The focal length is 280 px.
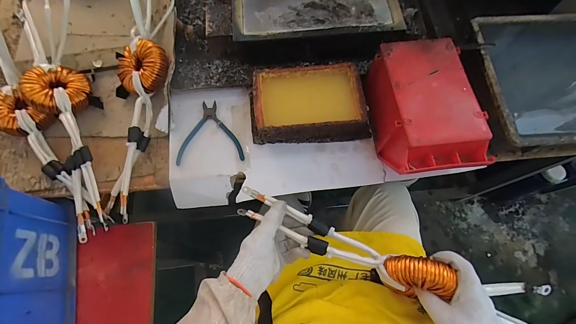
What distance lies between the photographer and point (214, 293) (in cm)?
36.6

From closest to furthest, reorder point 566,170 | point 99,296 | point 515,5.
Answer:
point 99,296
point 515,5
point 566,170

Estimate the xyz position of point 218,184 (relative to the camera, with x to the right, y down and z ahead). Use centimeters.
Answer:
(-13.3, 4.2, 53.9)

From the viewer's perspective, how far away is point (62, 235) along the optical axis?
0.545m

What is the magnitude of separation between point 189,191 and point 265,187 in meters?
0.150

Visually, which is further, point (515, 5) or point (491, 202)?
point (491, 202)

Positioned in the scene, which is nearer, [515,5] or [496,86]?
[496,86]

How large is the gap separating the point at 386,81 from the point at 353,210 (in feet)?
1.011

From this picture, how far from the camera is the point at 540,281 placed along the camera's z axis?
123.5 cm

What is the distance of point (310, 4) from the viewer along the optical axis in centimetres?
58.8

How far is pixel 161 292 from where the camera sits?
2.903ft

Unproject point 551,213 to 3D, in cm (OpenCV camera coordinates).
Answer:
(126.8, 24.8, 135.5)

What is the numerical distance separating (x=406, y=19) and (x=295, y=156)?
36.9cm

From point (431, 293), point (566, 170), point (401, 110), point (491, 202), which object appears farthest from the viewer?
point (491, 202)

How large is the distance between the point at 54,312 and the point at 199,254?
2.430 ft

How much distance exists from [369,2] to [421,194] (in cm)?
87.5

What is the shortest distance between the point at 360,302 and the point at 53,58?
0.776 meters

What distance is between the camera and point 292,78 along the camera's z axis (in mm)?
559

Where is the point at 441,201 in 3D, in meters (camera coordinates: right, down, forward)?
(0.725, 0.187, 1.327)

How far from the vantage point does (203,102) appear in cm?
58.9

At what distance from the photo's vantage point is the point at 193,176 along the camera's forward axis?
0.539 metres

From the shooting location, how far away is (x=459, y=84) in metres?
0.473

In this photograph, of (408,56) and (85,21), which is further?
(85,21)
